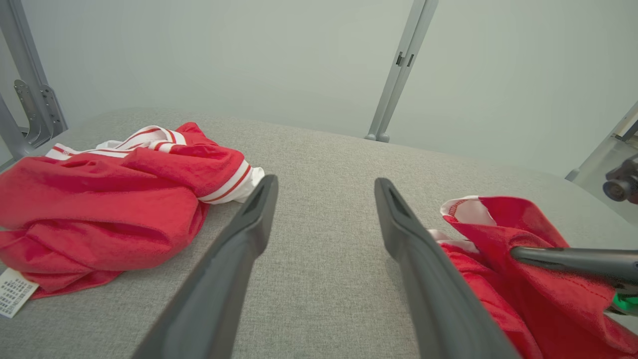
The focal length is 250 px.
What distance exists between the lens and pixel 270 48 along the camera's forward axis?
2.085 ft

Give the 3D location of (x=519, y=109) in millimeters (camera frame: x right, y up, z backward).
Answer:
(665, 206, -779)

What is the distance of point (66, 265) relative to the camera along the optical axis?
0.509 ft

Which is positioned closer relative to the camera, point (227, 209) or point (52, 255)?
point (52, 255)

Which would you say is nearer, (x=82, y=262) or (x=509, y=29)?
(x=82, y=262)

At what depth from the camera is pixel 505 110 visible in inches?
30.74

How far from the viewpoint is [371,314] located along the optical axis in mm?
200

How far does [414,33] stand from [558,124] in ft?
2.128

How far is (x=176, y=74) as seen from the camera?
654mm

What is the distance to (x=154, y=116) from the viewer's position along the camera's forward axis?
0.393 metres

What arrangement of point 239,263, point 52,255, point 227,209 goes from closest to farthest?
point 239,263 → point 52,255 → point 227,209

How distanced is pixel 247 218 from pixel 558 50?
1.017 meters

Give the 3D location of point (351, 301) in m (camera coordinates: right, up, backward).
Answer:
(0.028, -0.110, -0.204)

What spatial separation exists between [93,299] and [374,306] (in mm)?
216

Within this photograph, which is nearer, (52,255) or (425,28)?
(52,255)

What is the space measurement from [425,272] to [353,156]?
13.16 inches

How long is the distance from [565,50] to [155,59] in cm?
116.8

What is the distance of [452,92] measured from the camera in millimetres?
741

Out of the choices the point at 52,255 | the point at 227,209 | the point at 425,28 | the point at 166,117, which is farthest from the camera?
the point at 425,28

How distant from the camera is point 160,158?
0.613ft

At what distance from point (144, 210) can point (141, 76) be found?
665 mm

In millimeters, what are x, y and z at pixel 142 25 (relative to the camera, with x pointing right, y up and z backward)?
(-435, 365, -582)

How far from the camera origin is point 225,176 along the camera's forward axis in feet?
0.672
